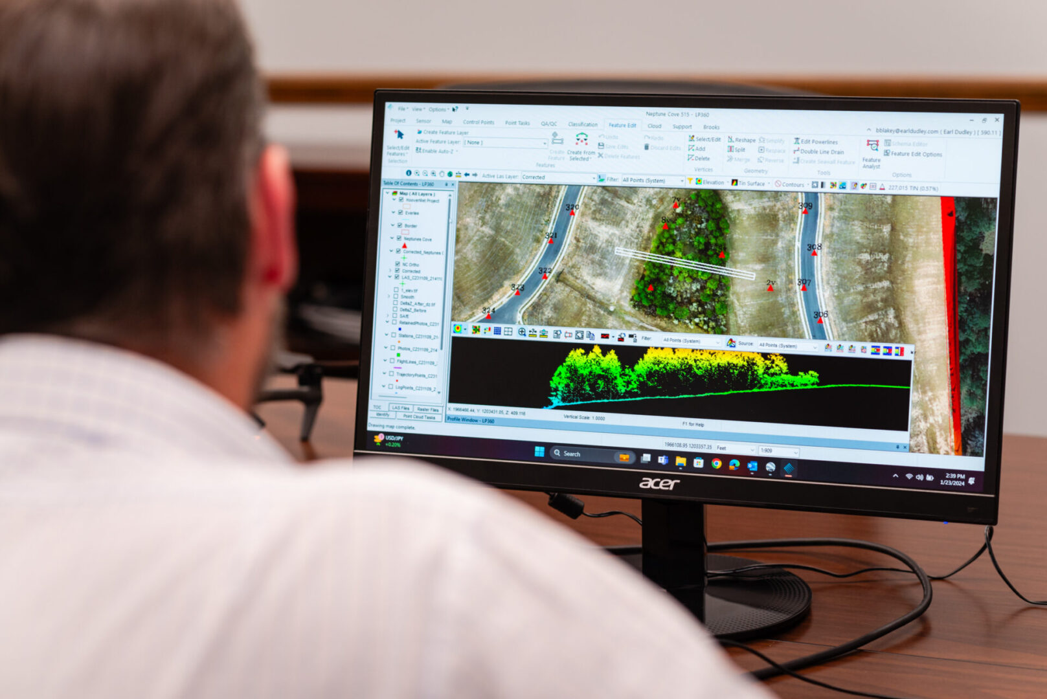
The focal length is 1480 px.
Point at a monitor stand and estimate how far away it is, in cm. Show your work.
Position in the image: (713, 595)
Edge pixels: (644, 529), (790, 626)
Apparent span = √((790 − 644)² + (626 − 529)²) = 175 px
Physical span ≈ 14.8 cm
Depth = focal length × physical span / apparent span = 1480 × 14.8 / 175 = 125.2 cm
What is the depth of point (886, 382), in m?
1.180
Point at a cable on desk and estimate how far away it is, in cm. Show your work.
Position in the image: (858, 641)
Edge pixels: (709, 548), (929, 605)
Apparent span = √((929 − 709)² + (605 − 548)²) = 227 px
Physical span ≈ 17.7 cm
Depth = focal length × physical span / apparent span = 1480 × 17.7 / 227 = 115.4 cm
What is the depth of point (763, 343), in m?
1.198
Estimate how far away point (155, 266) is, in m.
0.811
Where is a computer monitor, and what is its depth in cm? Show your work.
Position in the image: (695, 300)
Edge pixels: (371, 279), (1004, 321)
Apparent span = √((1004 − 371)² + (321 − 279)²) = 634 px
Physical span ≈ 52.0 cm
Depth = focal length × physical span / apparent span = 1480 × 52.0 / 634 = 121.4 cm
